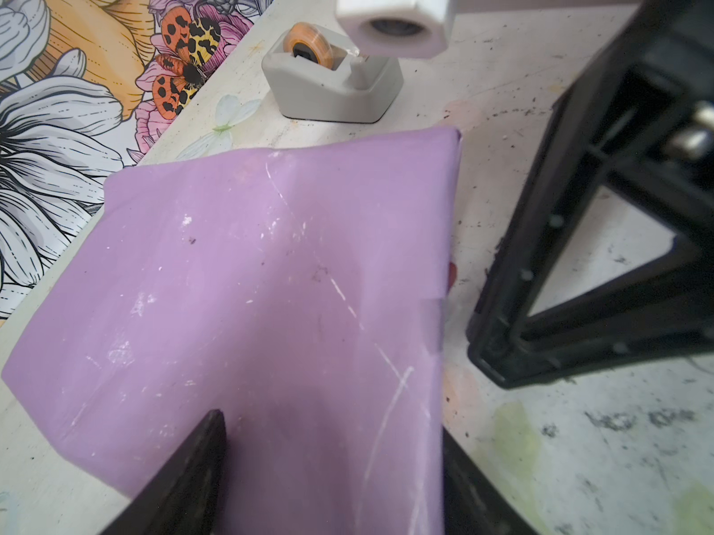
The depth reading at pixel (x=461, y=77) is 0.240 meters.
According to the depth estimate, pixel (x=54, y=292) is 0.152 meters from the camera.
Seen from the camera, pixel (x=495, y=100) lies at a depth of 0.219 meters.
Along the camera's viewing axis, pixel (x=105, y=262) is 0.151 meters out.
